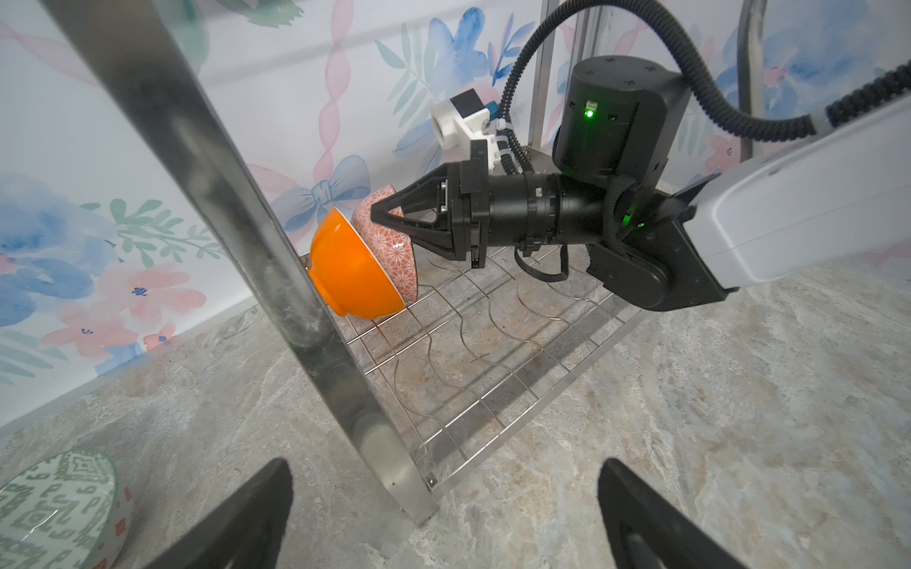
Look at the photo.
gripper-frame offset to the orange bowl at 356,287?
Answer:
Left by 80 millimetres / down by 38 millimetres / forward by 196 millimetres.
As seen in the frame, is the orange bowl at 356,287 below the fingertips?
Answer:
Nope.
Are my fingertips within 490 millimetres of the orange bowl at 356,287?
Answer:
Yep.
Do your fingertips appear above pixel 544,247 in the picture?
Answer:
Nope.
